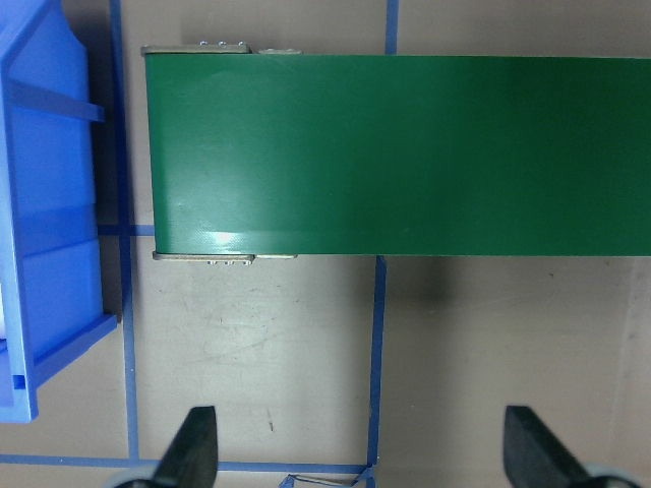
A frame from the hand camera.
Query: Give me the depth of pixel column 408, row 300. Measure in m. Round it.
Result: 0.45 m
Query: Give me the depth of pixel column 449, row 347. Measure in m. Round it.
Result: 0.45 m
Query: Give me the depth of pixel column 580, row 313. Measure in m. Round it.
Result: 0.45 m
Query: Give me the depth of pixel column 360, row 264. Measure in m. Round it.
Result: 0.44 m
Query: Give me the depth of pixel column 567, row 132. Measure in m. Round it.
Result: 0.36 m
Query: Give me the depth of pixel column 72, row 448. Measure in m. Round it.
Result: 0.47 m
